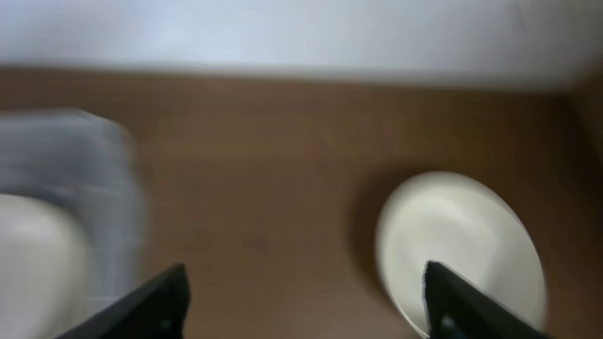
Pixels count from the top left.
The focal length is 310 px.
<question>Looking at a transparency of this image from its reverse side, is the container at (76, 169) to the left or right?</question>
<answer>right</answer>
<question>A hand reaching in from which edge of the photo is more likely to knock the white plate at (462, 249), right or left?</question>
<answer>right</answer>
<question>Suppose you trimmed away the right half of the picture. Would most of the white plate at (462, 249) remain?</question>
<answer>no</answer>
